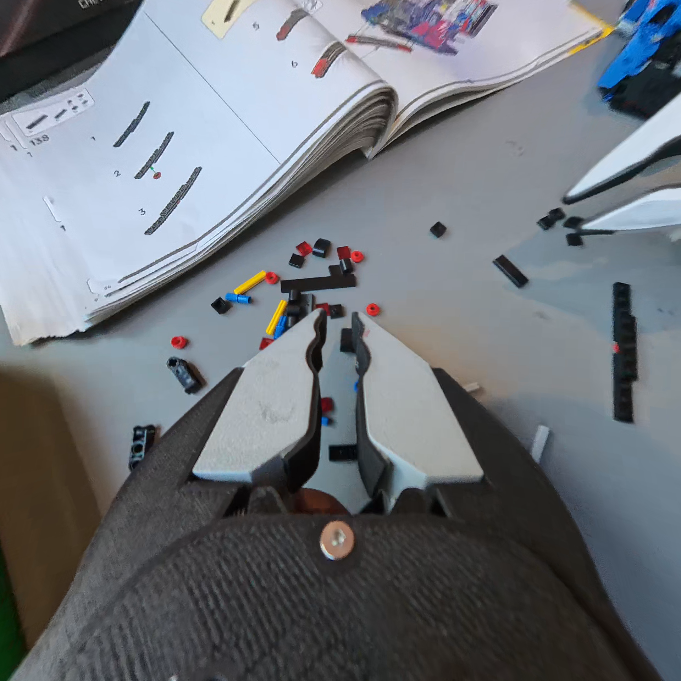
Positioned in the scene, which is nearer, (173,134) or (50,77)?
(173,134)

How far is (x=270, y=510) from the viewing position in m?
0.057

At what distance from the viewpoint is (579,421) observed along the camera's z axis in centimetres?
16.2

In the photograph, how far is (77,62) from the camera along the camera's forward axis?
0.245 meters

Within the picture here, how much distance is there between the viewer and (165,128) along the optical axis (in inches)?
7.86

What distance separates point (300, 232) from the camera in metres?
0.197

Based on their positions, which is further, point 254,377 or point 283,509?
point 254,377

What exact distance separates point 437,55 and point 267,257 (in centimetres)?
20.9

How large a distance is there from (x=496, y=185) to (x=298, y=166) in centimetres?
14.4

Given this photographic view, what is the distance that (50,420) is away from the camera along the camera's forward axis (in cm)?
16.0

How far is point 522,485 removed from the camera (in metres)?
0.062

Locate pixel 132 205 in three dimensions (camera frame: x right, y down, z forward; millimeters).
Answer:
(-137, -89, 189)

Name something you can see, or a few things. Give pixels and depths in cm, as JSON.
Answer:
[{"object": "long black plate", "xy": [623, 350], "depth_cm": 16.8}, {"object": "partly built blue model", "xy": [644, 55], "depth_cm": 19.7}, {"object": "grey table", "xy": [468, 319], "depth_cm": 18.0}]

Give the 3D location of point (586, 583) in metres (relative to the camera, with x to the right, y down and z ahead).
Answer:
(0.041, 0.041, 0.048)

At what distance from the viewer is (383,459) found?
6.8cm

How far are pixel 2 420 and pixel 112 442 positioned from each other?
0.064 metres

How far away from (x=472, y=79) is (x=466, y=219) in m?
0.118

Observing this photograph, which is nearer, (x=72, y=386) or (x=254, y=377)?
(x=254, y=377)
